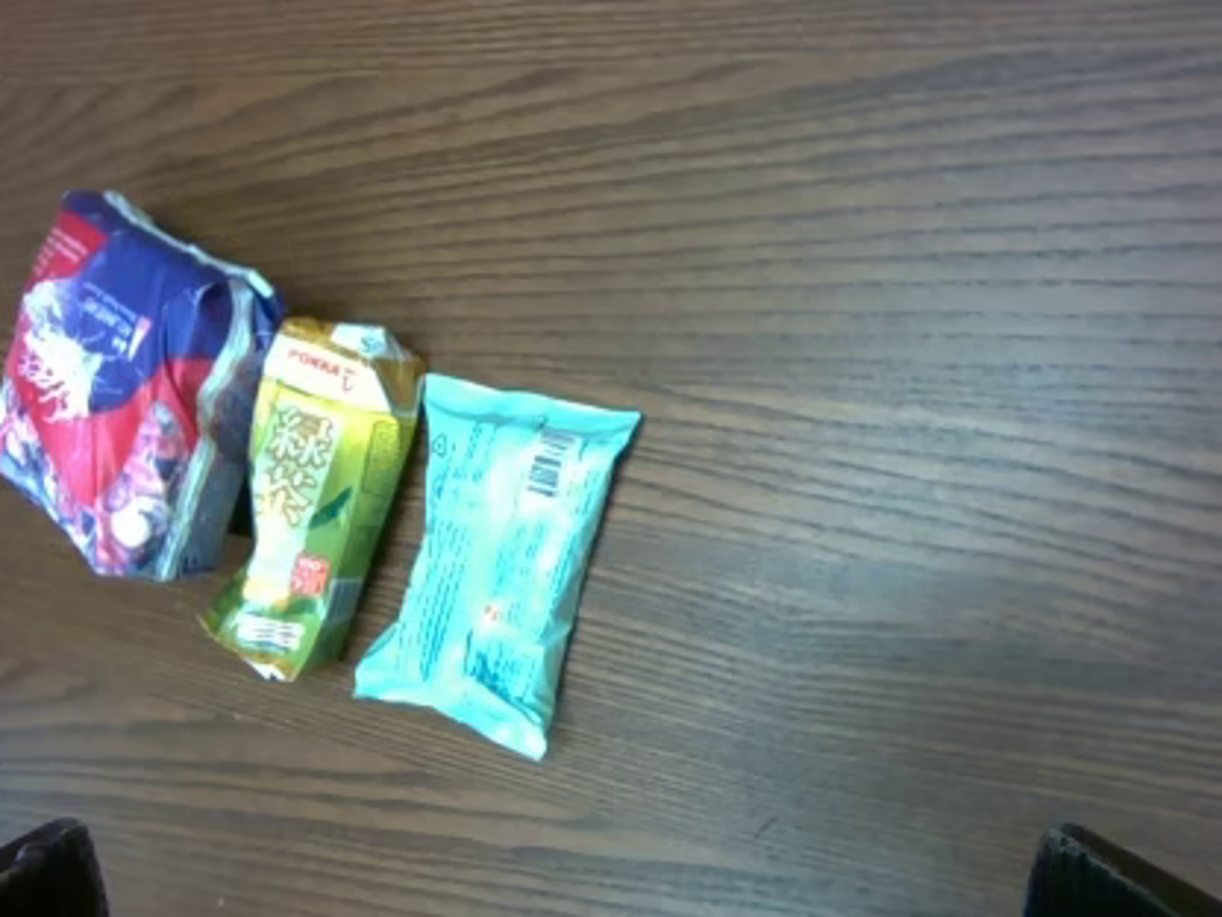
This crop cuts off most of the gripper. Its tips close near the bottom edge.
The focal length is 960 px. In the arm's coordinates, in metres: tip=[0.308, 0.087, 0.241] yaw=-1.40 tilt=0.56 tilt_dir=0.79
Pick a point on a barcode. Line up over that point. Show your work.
Barcode: at (556, 442)
Spot straight below the gripper: (812, 641)
Error right in the image ≈ -0.089 m
Error up in the image ≈ 0.070 m
Image right, in the arm's axes = (cos(yaw), sin(yaw)) = (cos(-1.40), sin(-1.40)) = (0.170, -0.985)
Image up, in the arm's axes = (-sin(yaw), cos(yaw)) = (0.985, 0.170)
Move = error right · image right + error up · image up = -0.089 · (0.170, -0.985) + 0.070 · (0.985, 0.170) = (0.054, 0.100) m
Target = tip + move = (0.308, 0.087) + (0.054, 0.100) = (0.362, 0.187) m
Length of the move = √(0.054² + 0.100²) = 0.114 m
Already lined up (within 0.02 m)? 0.114 ≥ 0.02, so no
